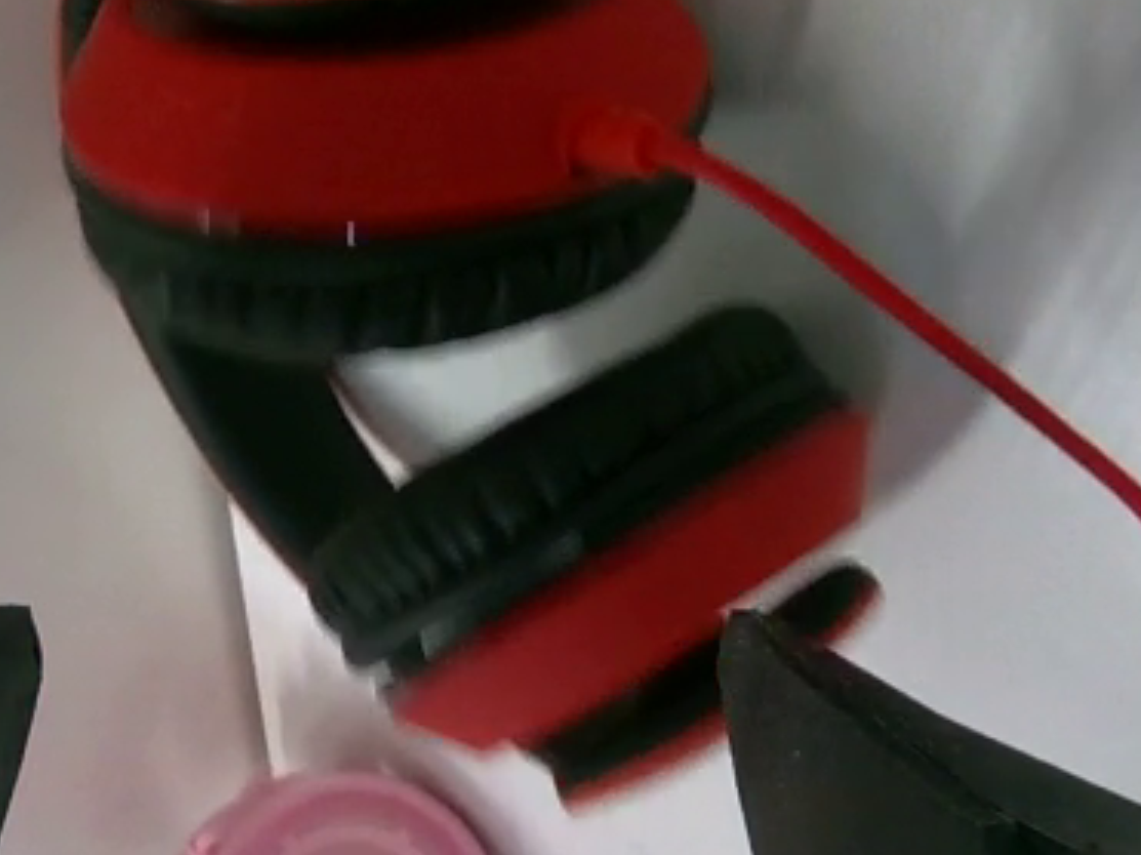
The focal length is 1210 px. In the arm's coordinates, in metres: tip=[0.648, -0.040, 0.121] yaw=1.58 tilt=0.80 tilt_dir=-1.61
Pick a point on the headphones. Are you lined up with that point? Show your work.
Headphones: pixel (389, 96)
Going straight down, the gripper lands at: (456, 573)
Offset right in the image ≈ -0.025 m
Offset up in the image ≈ 0.052 m
Image right, in the arm's axes = (cos(yaw), sin(yaw)) = (cos(1.58), sin(1.58)) = (-0.009, 1.000)
Image up, in the arm's axes = (-sin(yaw), cos(yaw)) = (-1.000, -0.009)
Move = offset right × image right + offset up × image up = -0.025 × (-0.009, 1.000) + 0.052 × (-1.000, -0.009) = (-0.052, -0.025) m
New position = tip + move = (0.648, -0.040) + (-0.052, -0.025) = (0.596, -0.065) m
Length of the move = √((-0.052)² + (-0.025)²) = 0.058 m
Lined up (within 0.02 m)? 0.058 ≥ 0.02, so no
